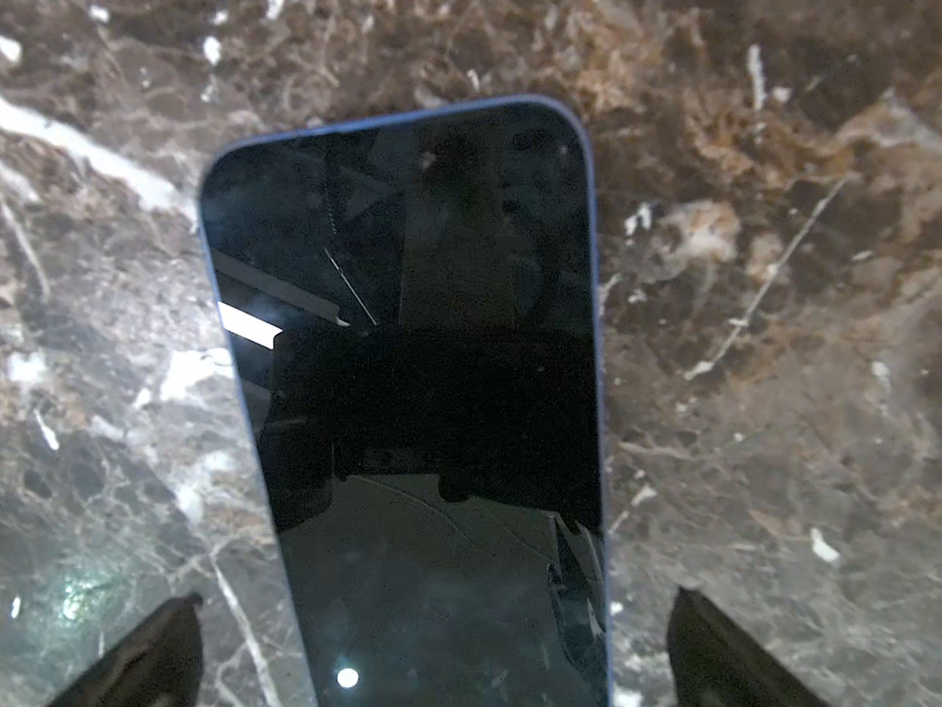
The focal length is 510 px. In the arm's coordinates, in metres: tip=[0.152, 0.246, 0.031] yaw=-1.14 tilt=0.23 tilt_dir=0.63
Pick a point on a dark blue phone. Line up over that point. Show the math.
Dark blue phone: at (403, 249)
Spot straight below the gripper: (433, 562)
Offset right in the picture: about -0.005 m
Offset up in the picture: about 0.063 m
Picture right, in the arm's axes = (cos(yaw), sin(yaw)) = (cos(-1.14), sin(-1.14)) = (0.418, -0.909)
Picture up, in the arm's axes = (-sin(yaw), cos(yaw)) = (0.909, 0.418)
Move = offset right * picture right + offset up * picture up = -0.005 * (0.418, -0.909) + 0.063 * (0.909, 0.418) = (0.055, 0.031) m
New position = tip + move = (0.152, 0.246) + (0.055, 0.031) = (0.207, 0.277) m
Distance to move = sqrt(0.055^2 + 0.031^2) = 0.063 m
Already lined up (within 0.02 m)? 0.063 >= 0.02, so no
